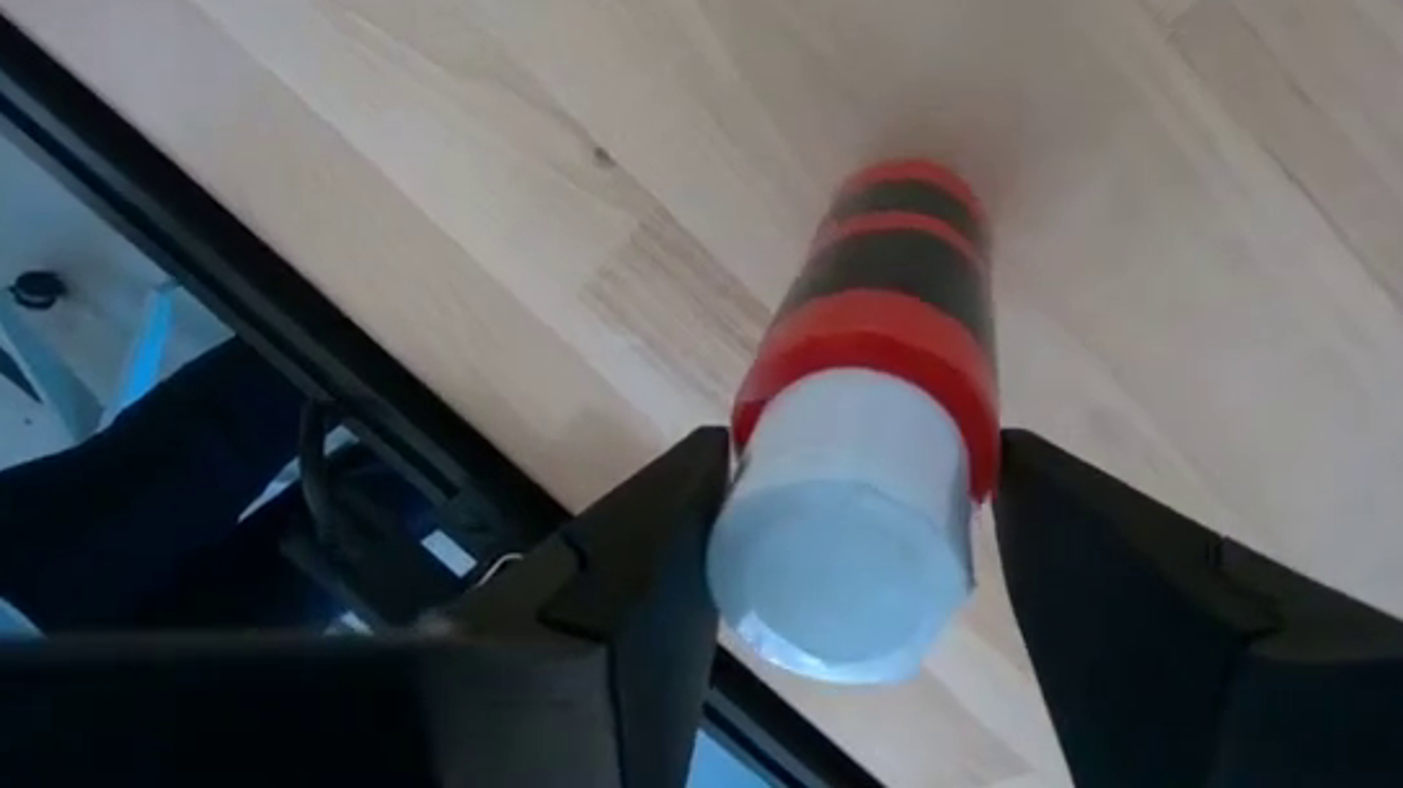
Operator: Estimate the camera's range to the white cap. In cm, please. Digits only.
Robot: 9
